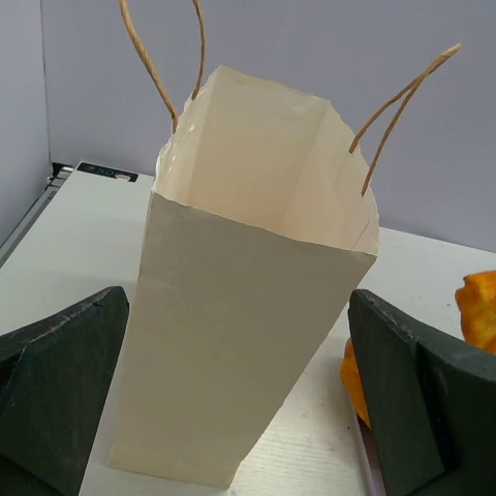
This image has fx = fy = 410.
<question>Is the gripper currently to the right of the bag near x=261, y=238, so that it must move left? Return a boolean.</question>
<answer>false</answer>
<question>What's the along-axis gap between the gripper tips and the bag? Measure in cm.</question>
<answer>5.1 cm</answer>
